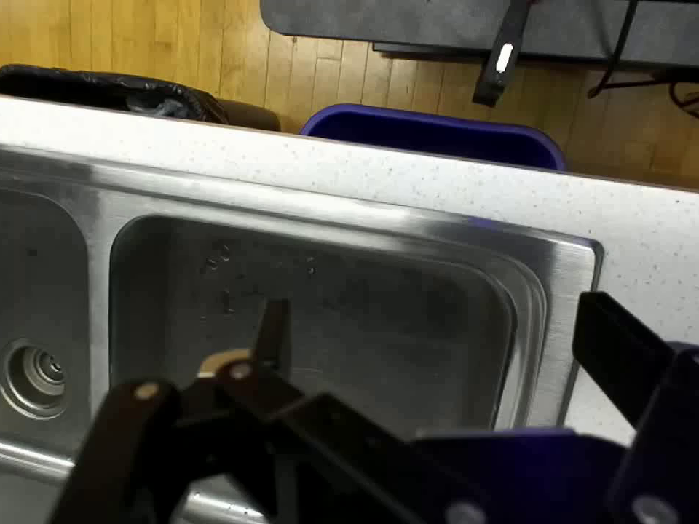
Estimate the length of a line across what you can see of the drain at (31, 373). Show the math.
True size ≈ 10.1 cm
Edges: (31, 343), (31, 417)
Apparent size = 417 - 343 = 74 px
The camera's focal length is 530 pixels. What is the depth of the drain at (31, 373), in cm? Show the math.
Distance from the camera = focal length · true size / apparent size = 530 · 10.1 / 74 = 72.3 cm
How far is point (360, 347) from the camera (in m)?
0.589
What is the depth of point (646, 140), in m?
1.201
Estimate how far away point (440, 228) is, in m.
0.405
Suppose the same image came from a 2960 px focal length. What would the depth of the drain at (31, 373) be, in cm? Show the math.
Distance from the camera = focal length · true size / apparent size = 2960 · 10.1 / 74 = 404.0 cm
